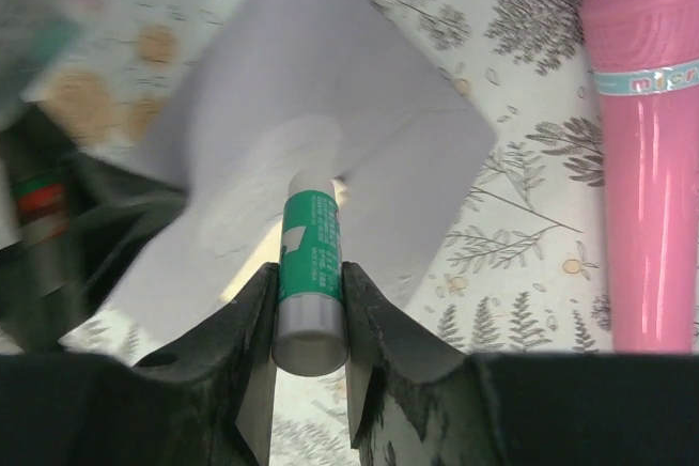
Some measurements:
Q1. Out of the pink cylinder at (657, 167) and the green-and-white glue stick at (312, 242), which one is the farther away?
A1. The pink cylinder.

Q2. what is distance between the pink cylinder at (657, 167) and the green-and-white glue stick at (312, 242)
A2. 5.7 in.

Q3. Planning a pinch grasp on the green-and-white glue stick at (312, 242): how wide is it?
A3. 0.7 in.

